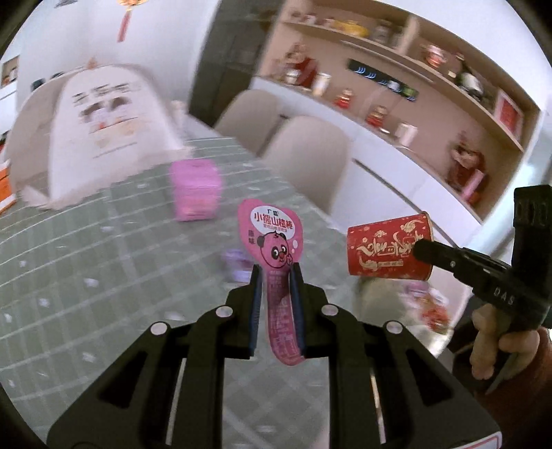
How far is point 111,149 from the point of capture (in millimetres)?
353

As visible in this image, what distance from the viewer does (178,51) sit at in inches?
53.03

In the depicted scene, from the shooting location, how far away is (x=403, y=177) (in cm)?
91.5

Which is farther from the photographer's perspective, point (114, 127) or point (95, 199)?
point (114, 127)

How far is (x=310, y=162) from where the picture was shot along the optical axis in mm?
1010

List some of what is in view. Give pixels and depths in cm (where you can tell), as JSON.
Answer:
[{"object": "pink box", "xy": [196, 190], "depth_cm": 32.4}, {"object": "green checked table", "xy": [86, 249]}, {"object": "pink wrapper", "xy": [272, 238], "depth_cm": 12.5}]

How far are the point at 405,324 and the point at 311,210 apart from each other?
0.35 meters

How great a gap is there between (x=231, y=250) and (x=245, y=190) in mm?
217

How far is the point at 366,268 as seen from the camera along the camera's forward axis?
0.618 feet

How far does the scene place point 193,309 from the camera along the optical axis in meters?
0.26

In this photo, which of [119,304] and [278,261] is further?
[119,304]

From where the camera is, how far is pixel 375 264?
0.18 m

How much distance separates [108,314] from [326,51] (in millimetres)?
1735

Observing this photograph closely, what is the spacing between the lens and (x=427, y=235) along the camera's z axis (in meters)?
0.15

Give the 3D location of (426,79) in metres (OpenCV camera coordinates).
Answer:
(0.855, -0.786, 0.754)

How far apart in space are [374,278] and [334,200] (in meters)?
0.63

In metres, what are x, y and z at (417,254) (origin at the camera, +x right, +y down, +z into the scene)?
(0.125, 0.029, 0.153)

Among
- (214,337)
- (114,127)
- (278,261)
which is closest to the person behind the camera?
(214,337)
